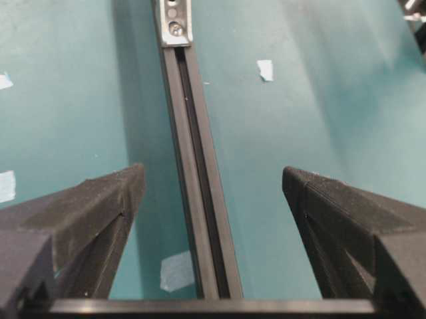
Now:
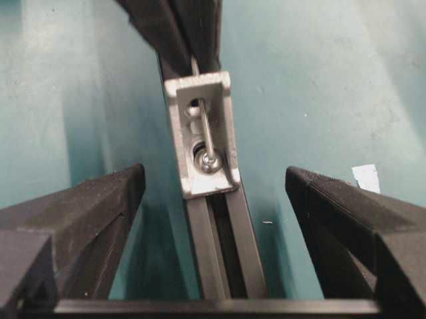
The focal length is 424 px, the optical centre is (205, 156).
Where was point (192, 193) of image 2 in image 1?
[167, 43]
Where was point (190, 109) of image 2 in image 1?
[169, 2]
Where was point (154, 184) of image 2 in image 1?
[141, 58]
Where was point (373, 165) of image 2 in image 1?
[270, 61]
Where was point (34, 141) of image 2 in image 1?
[69, 28]
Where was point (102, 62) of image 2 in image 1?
out of view
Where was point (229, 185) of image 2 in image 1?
[187, 42]
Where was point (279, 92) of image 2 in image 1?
[218, 17]
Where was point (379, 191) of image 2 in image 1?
[271, 73]
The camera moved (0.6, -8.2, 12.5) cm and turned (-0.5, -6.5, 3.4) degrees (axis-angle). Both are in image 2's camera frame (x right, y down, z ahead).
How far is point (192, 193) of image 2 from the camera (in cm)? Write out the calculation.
Same point in image 1: (167, 43)
Lens distortion: small
Without the rotation = (167, 43) rotated by (0.5, 6.5, -3.4) degrees = (208, 41)
Parallax in y = 41 - 193 = -152 px
Pixels from centre = 41 - 156 = -115 px
Depth = (focal length × move down - pixels from centre × move ahead) / parallax = (424 × (-8.2) - (-115) × 12.5) / (-152) = (-3476.8 - (-1437.5)) / (-152) = -2039.3 / (-152) = 13.4 cm
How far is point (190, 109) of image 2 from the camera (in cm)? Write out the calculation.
Same point in image 1: (169, 2)
Lens distortion: small
Without the rotation = (169, 2) rotated by (0.5, 6.5, -3.4) degrees = (208, -1)
Parallax in y = -1 - 109 = -110 px
Pixels from centre = -1 - 156 = -157 px
Depth = (focal length × move down - pixels from centre × move ahead) / parallax = (424 × (-8.2) - (-157) × 12.5) / (-110) = (-3476.8 - (-1962.5)) / (-110) = -1514.3 / (-110) = 13.8 cm
